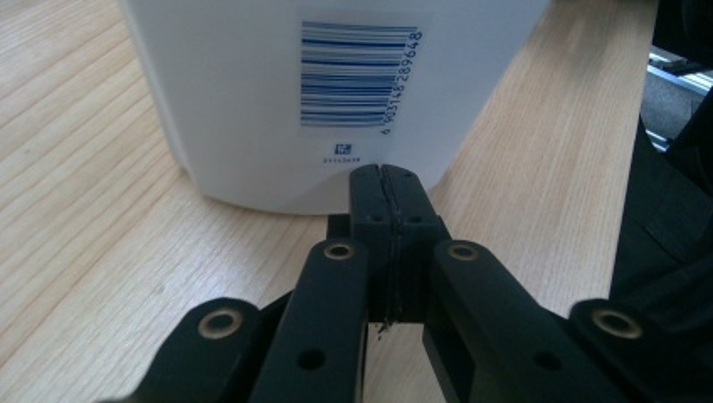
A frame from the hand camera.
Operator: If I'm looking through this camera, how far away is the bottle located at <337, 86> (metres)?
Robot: about 0.088 m
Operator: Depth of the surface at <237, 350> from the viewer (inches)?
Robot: about 2.1 in
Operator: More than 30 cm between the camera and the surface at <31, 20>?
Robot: no
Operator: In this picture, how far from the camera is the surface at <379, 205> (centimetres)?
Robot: about 8.8 cm
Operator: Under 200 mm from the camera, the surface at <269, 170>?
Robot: yes
